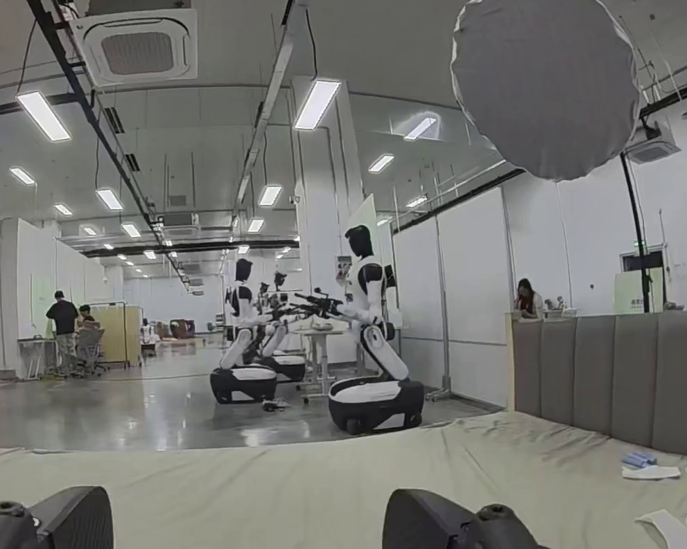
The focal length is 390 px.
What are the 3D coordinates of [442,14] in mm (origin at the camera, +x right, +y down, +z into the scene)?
(1662, -3799, 5025)

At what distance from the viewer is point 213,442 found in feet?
8.708

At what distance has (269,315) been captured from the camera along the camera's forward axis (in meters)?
4.144

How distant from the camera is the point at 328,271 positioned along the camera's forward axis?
21.605 ft

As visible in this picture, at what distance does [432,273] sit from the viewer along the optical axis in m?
4.077

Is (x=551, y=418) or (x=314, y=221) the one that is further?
(x=314, y=221)

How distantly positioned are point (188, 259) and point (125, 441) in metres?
5.526

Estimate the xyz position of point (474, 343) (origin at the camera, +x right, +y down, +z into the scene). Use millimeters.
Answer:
(1189, 578, 3418)

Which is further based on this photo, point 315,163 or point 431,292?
point 315,163

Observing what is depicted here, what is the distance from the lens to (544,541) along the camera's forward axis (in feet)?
1.700

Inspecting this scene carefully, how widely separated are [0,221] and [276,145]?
5496 millimetres

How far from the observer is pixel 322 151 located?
22.718 ft

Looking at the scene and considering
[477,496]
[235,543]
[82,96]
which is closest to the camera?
[235,543]

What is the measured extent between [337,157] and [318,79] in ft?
9.302

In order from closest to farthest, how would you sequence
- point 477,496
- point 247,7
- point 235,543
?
point 235,543 < point 477,496 < point 247,7

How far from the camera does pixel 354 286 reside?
3.033 m

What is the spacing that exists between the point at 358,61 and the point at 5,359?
26.408ft

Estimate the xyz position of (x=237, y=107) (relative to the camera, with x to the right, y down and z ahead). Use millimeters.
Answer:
(-1847, -3203, 6874)

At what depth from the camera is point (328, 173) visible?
6896mm

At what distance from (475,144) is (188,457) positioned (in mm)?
8948

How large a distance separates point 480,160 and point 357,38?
4.515m

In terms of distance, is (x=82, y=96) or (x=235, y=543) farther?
(x=82, y=96)

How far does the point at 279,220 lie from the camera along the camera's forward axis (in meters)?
8.293
